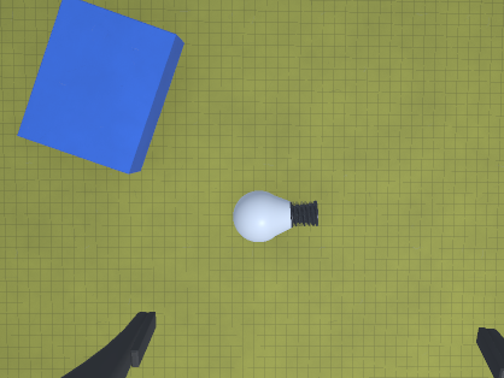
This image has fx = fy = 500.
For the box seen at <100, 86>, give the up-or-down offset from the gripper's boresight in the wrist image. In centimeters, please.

2.5 centimeters up

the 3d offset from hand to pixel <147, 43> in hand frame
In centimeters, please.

14.3 centimeters left; 6.2 centimeters up; 31.8 centimeters forward

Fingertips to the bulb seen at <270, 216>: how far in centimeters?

29.4 centimeters

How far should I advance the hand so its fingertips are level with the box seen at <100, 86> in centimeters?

30.5 centimeters

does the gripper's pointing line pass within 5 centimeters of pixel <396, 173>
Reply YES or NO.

NO

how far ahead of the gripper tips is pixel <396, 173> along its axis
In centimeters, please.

33.8 centimeters

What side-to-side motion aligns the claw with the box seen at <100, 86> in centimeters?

18.5 centimeters left

